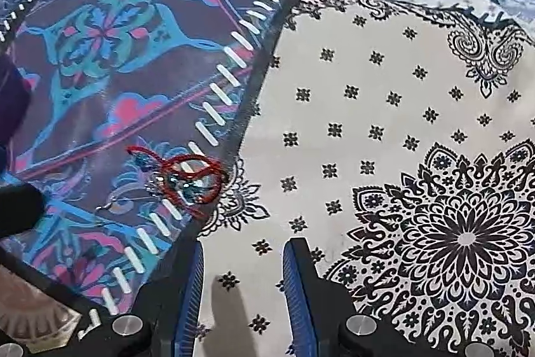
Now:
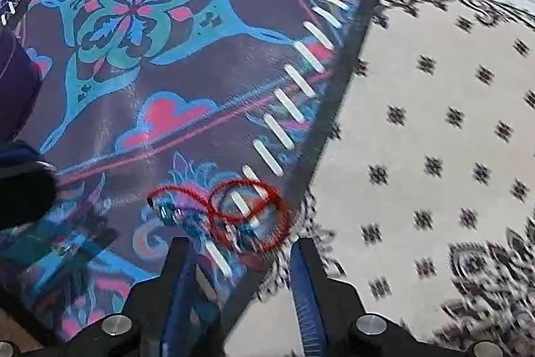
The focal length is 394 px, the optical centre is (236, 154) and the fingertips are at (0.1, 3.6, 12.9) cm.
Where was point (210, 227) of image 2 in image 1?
[164, 188]
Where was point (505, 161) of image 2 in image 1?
[396, 122]
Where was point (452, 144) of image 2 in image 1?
[350, 112]
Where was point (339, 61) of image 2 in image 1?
[258, 59]
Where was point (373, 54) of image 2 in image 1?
[284, 51]
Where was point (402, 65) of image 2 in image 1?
[308, 57]
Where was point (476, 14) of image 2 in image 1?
[370, 12]
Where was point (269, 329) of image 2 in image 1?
[211, 257]
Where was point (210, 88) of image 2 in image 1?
[163, 87]
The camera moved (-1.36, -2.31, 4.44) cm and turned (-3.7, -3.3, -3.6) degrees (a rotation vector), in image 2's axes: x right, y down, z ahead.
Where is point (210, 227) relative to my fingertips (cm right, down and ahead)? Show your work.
Match in image 1: (164, 188)
Lens distortion: small
Corrected for the turn = (164, 188) rotated by (3.7, 3.3, 3.6) degrees = (186, 158)
Parallax in y = 158 - 227 = -69 px
Pixels from centre = 158 - 154 = 4 px
Depth = (focal length · move down - pixels from centre · move ahead) / parallax = (394 · (-2.31) - 4 · 4.44) / (-69) = (-910.14 - 17.76) / (-69) = -927.9 / (-69) = 13.4 cm
Right of the camera = (x - centre x) · depth / focal length = (210 - 236) · 13.4 / 394 = -0.9 cm
Down from the camera = (y - centre y) · depth / focal length = (227 - 154) · 13.4 / 394 = 2.5 cm
From the fingertips = (right, down, depth) - fingertips = (-0.9, 2.5, 13.4) - (0.1, 3.6, 12.9) = (-1.0, -1.1, 0.5) cm
If I closed now, would that point be between the fingertips? maybe
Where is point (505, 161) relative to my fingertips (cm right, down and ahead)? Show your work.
Match in image 1: (396, 122)
Lens distortion: too large to triangulate
Estimated depth ≈ 11.7 cm
Right of the camera ≈ 9.6 cm
Down from the camera ≈ 0.3 cm
From the fingertips = (right, down, depth) - fingertips = (9.6, 0.3, 11.7) - (0.1, 3.6, 12.9) = (9.5, -3.3, -1.2) cm
If I closed now, would that point be between the fingertips? no
